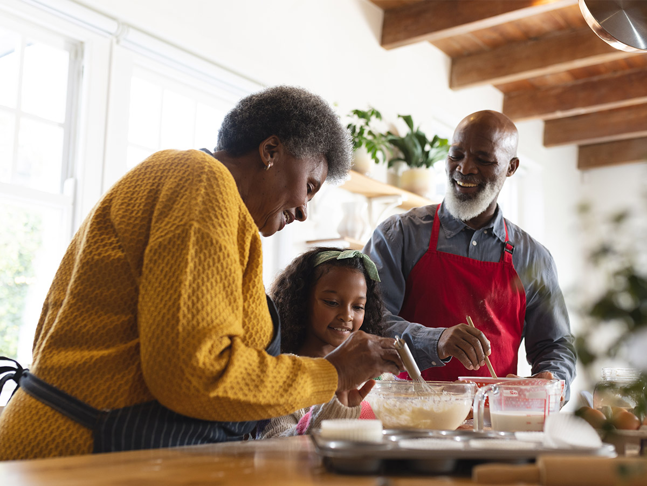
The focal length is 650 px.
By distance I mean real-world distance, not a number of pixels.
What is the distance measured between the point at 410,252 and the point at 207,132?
1.44 m

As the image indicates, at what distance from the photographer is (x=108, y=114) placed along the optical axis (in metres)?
2.62

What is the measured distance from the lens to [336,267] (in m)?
2.05

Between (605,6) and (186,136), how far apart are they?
1.97m

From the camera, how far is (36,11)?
2418mm

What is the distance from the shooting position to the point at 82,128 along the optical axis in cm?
254

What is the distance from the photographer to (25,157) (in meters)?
2.47

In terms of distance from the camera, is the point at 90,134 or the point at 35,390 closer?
the point at 35,390

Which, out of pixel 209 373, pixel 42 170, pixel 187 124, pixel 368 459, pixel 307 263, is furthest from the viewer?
pixel 187 124

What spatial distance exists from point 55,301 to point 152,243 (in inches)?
9.0

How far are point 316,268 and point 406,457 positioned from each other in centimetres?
139

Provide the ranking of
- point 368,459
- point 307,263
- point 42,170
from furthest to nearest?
point 42,170, point 307,263, point 368,459

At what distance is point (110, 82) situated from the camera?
104 inches

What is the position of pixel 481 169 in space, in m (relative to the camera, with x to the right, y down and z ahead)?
(0.56, -0.26, 2.30)

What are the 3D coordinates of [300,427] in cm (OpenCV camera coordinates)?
(-5, 39, 137)

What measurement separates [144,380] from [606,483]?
611 millimetres

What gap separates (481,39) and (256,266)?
400 centimetres

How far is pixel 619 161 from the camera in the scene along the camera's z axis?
6.27 metres

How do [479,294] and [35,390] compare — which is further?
[479,294]

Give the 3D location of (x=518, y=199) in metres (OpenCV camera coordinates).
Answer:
(1.77, -0.39, 5.90)

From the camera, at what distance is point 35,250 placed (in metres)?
2.51

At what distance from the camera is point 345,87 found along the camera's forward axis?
3.77 metres

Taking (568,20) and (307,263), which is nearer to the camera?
(307,263)
